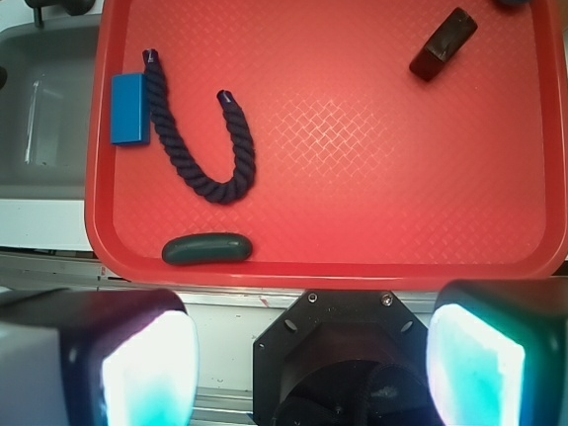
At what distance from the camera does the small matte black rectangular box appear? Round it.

24 cm

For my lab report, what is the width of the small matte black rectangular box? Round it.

2 cm

